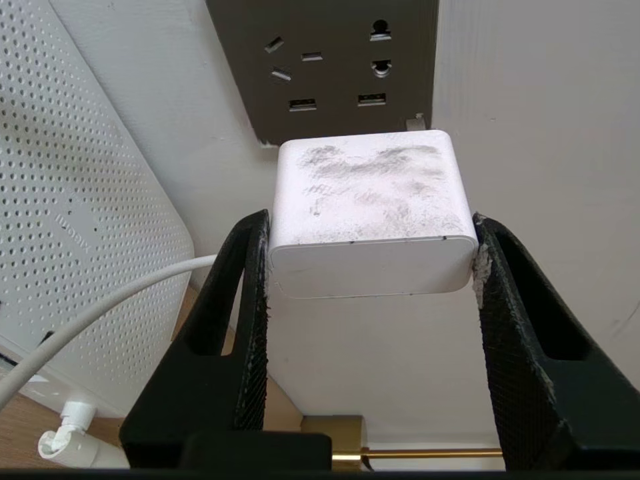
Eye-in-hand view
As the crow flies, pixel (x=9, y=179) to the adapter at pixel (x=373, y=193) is 5 in.
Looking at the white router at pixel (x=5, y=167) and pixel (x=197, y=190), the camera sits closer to the white router at pixel (x=5, y=167).
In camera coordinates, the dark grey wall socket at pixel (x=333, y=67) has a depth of 7 in.
